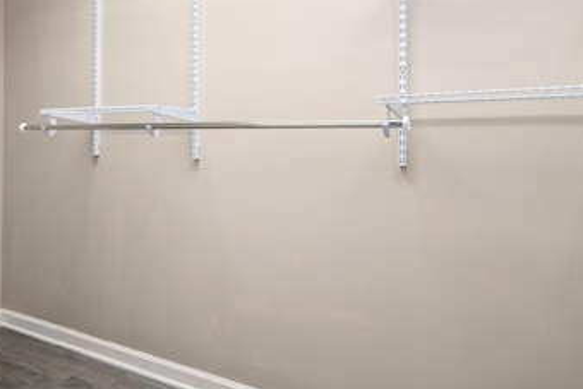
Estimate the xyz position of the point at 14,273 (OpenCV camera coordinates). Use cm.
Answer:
(-158, 44, 240)

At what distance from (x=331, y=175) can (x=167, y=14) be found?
1.02 metres

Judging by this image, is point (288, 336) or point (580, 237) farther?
point (288, 336)

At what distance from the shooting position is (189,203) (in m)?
1.88

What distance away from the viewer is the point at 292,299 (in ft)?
5.75

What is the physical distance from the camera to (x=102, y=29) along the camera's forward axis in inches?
78.0

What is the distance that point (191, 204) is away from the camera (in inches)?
74.0

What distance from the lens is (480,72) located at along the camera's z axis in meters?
1.43

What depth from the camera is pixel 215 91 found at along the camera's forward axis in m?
1.78

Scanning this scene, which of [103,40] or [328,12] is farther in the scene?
[103,40]

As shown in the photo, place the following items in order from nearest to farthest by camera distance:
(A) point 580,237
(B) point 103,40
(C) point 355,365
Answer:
(A) point 580,237 → (C) point 355,365 → (B) point 103,40

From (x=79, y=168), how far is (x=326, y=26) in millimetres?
1413

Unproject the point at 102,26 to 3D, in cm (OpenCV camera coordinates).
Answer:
(-93, -83, 198)

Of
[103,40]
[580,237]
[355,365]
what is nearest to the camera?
[580,237]

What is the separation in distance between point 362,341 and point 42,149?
1.85 m

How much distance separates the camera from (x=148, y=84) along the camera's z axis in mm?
1905

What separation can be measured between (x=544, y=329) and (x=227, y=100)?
130 centimetres

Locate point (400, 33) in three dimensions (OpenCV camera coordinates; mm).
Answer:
(355, -545, 1476)

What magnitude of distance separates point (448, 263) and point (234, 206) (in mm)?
799

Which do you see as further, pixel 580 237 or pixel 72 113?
pixel 72 113

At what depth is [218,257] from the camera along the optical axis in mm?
1855

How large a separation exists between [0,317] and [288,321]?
5.94ft

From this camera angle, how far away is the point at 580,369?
1445 mm
